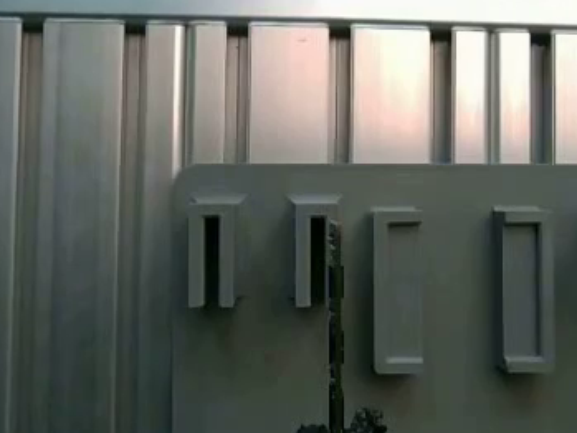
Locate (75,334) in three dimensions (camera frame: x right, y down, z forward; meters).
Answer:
(-0.080, 0.044, 0.249)

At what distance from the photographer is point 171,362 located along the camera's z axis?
0.25 metres

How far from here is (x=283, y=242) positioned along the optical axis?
0.24 metres

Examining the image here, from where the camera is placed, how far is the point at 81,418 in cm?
25.1

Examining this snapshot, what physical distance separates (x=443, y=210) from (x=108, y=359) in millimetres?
138

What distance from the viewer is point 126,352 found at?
25.0cm

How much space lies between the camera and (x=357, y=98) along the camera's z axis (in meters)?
0.25

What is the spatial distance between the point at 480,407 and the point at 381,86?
12.6 cm

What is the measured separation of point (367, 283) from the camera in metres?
0.24

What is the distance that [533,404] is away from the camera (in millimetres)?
250

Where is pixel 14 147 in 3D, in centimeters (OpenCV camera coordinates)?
(-10.4, -2.6, 24.6)

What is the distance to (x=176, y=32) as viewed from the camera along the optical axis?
9.71 inches

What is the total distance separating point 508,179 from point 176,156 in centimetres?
12.6

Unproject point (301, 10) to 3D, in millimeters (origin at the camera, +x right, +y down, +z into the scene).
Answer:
(5, -79, 248)

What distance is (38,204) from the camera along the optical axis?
24.7 centimetres

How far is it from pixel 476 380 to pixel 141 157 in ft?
0.50

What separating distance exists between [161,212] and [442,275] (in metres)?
0.11

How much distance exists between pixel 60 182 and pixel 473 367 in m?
0.17
